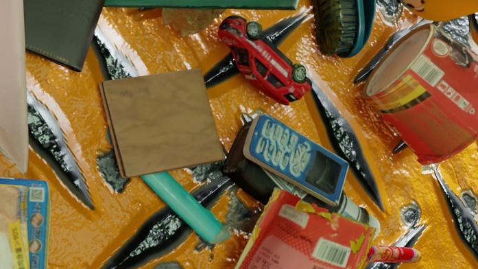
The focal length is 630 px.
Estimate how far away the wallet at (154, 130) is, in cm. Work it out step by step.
Edges: (109, 131), (212, 110)
Actual size: about 10.5 cm
Apparent size = sqrt((212 - 109)^2 + (131 - 110)^2) = 105 px
Distance = focal length * actual size / apparent size = 630 * 10.5 / 105 = 63.0 cm
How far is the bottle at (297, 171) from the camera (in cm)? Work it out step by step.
Edges: (232, 144), (379, 231)
Actual size: about 18.7 cm
Apparent size = sqrt((379 - 232)^2 + (231 - 144)^2) = 171 px
Distance = focal length * actual size / apparent size = 630 * 18.7 / 171 = 68.9 cm
